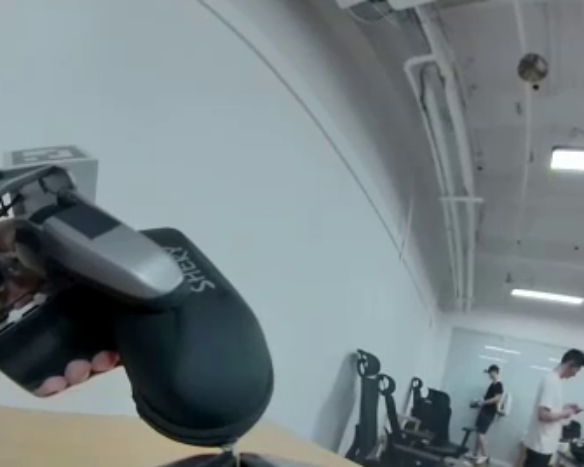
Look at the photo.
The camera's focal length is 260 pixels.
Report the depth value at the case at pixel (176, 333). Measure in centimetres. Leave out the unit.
9.2
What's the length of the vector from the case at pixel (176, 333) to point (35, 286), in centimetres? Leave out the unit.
11.2
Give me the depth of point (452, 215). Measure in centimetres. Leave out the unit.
260.5
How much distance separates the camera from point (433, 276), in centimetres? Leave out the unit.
376.4
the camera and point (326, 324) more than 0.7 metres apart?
Yes
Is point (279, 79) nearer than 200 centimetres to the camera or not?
Yes
